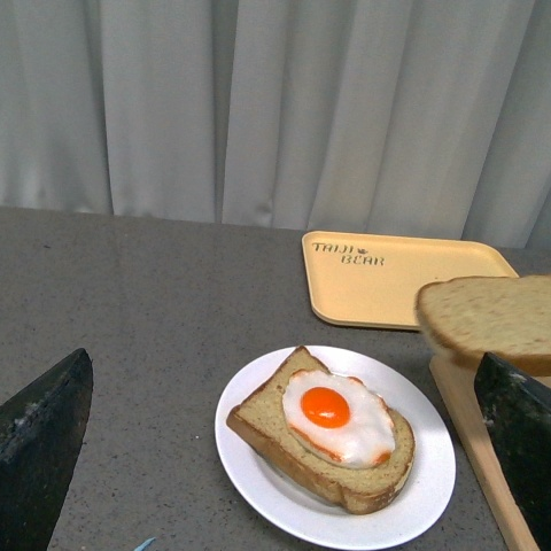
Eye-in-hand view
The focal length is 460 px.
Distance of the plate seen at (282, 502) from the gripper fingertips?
about 11 in

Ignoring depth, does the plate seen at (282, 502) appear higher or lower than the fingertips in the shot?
lower

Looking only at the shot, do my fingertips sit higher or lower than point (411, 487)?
higher

